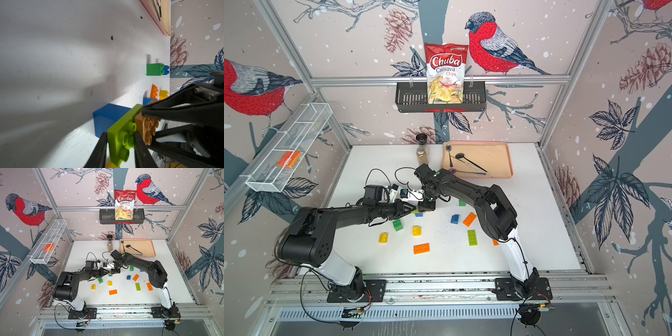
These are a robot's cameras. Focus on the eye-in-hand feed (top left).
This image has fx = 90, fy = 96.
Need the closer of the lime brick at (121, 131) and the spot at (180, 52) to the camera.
That's the lime brick at (121, 131).

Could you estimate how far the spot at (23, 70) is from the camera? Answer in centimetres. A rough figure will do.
About 7 centimetres.

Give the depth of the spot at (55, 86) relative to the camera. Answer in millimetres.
Roughly 86 millimetres.

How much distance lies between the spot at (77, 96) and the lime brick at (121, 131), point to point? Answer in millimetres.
Roughly 55 millimetres.

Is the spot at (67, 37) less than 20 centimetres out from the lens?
Yes

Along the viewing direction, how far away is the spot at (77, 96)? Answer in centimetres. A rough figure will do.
10 centimetres, roughly.

